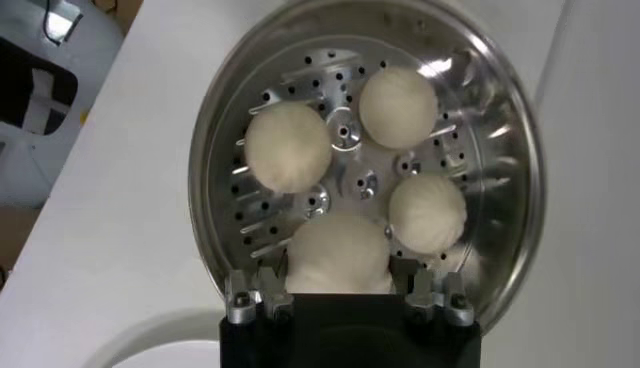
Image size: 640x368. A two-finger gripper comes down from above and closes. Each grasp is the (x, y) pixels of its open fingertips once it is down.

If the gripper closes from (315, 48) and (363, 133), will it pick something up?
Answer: No

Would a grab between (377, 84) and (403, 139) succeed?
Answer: No

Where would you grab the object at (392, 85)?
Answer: [[370, 69], [415, 152]]

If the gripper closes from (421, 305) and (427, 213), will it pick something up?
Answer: No

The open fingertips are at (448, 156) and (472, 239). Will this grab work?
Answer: No

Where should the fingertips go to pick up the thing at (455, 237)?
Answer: [[423, 166], [426, 258]]

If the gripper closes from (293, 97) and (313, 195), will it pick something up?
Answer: Yes

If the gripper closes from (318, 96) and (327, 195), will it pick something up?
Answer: No

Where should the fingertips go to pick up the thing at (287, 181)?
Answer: [[236, 154], [333, 143]]

